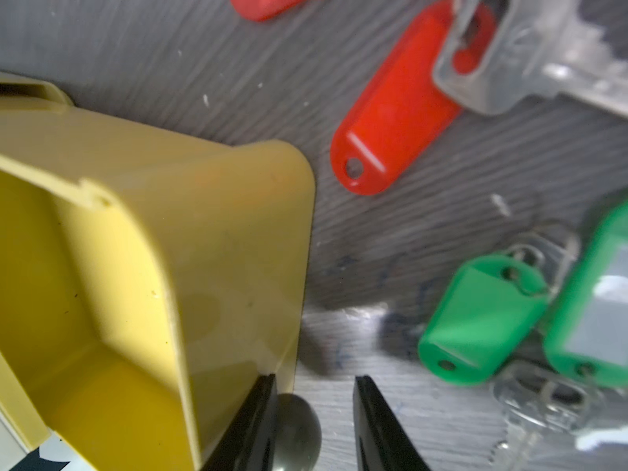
wrist cam: the red tag at (402, 112) above or below the jaws' center line, how far
Report lengths in centimetres. Round it.
=> up 8 centimetres
Project the fingertip-to-red tag at (402, 112) vector onto the approach axis: how long is it? Report lengths in centimetres. Round it.
=> about 1 centimetre
In this picture, the red tag at (402, 112) is left of the gripper or right?
=> right
